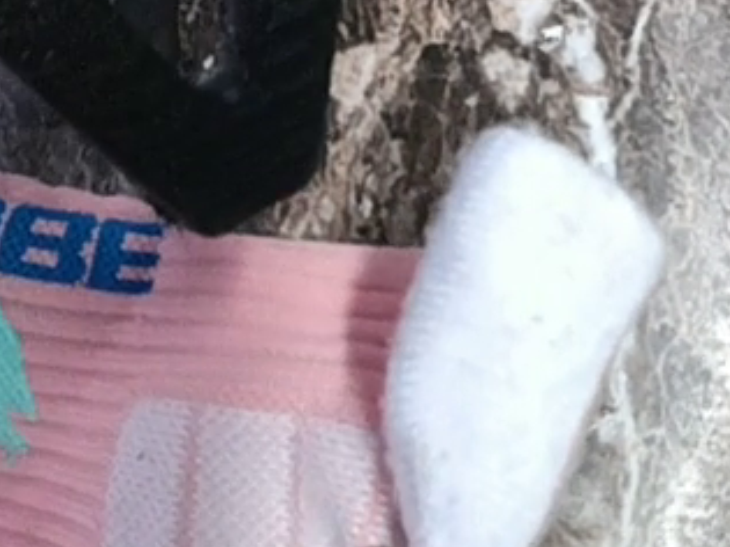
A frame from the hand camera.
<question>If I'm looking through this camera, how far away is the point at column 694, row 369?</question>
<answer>Approximately 12.2 cm</answer>
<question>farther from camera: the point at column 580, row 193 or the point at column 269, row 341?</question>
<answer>The point at column 269, row 341</answer>
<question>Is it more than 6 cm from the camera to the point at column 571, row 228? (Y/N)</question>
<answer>Y</answer>
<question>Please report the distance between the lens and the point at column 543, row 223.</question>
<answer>Approximately 8.9 cm</answer>
